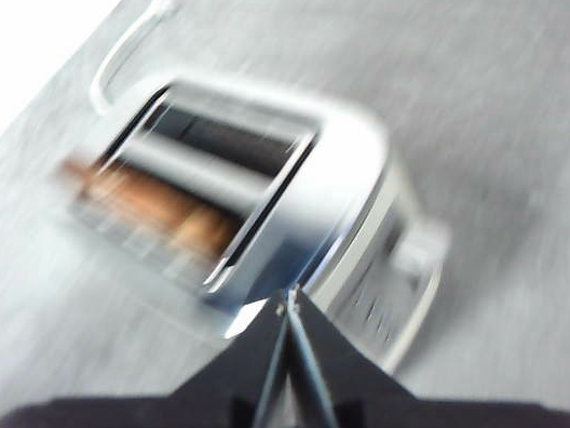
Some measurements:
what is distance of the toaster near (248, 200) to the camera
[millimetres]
Roughly 274 millimetres.
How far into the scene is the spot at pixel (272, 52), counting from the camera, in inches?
That's 25.3 inches.
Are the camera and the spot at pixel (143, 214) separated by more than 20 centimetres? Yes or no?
yes
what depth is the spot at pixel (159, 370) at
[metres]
It's 0.466 metres away.
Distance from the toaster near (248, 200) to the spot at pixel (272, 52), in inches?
Straight line: 16.7 inches.
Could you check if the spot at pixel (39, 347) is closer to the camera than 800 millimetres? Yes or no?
yes
